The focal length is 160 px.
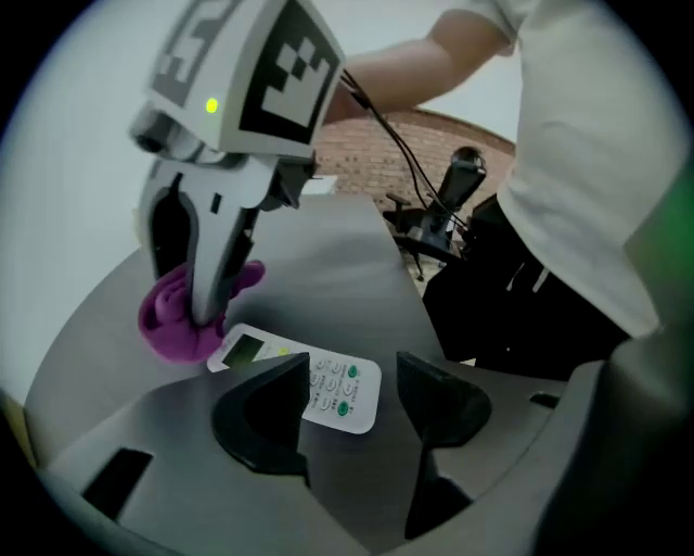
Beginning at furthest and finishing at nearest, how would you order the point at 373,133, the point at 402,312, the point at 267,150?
the point at 373,133
the point at 402,312
the point at 267,150

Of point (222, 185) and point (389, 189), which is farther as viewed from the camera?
point (389, 189)

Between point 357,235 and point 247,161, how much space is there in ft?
0.863

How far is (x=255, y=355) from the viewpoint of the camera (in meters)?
0.116

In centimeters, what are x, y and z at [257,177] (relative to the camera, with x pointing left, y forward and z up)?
(5.0, 7.5, 5.4)

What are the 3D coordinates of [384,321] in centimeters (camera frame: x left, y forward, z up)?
(-3.6, 16.3, -4.7)

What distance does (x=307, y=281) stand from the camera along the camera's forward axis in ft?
0.688

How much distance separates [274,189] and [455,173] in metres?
1.155

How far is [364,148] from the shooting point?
135.0cm

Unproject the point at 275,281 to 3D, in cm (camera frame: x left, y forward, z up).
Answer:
(9.8, 20.9, -0.8)

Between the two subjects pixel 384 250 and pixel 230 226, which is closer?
pixel 230 226

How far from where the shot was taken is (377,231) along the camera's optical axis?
34.0 cm

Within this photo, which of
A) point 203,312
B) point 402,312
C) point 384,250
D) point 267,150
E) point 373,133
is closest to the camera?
point 267,150

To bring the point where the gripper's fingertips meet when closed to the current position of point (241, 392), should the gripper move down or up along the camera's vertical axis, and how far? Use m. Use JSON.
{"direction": "up", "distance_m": 0.024}

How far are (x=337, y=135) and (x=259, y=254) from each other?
5.435 feet

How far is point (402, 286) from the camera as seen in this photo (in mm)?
206

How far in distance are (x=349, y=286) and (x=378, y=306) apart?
0.154 feet

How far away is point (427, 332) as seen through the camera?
0.152m

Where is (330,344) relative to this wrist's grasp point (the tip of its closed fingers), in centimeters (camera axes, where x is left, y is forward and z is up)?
(2.5, 3.2, -1.0)

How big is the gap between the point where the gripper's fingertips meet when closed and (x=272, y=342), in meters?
0.075

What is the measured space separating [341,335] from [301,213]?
0.397 metres

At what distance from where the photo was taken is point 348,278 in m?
0.217

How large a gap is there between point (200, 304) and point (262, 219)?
0.376 m

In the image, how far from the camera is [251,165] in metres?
0.072

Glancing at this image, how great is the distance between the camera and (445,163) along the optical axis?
4.592 feet

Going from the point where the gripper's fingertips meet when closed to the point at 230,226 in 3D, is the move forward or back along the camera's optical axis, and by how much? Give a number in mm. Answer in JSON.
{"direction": "back", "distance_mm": 23}

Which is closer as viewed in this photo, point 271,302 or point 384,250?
point 271,302
